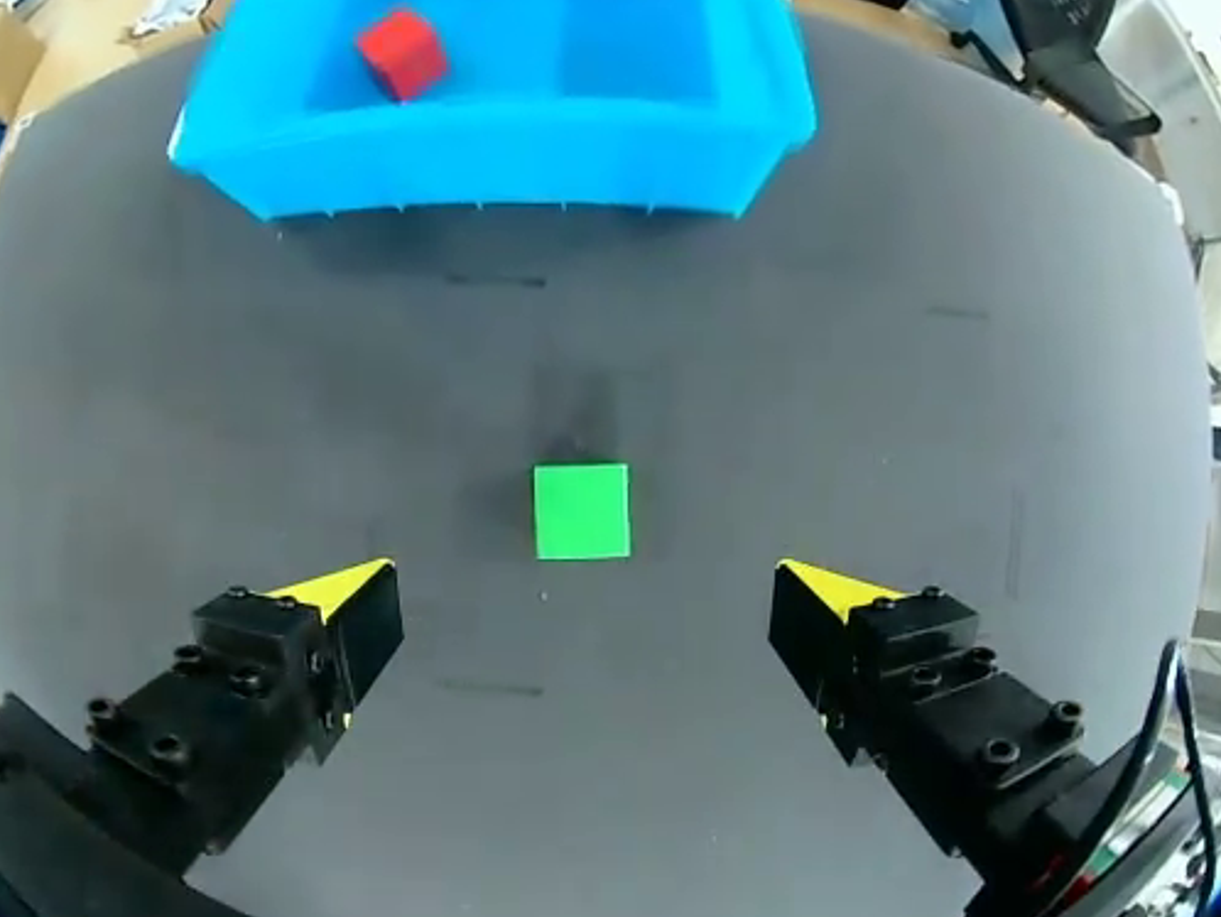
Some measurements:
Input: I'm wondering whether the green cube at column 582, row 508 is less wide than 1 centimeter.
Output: no
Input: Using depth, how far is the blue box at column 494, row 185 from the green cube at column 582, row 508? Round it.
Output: 12 centimeters
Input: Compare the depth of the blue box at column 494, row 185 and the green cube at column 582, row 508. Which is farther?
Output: the blue box
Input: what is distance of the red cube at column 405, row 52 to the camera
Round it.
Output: 17 centimeters
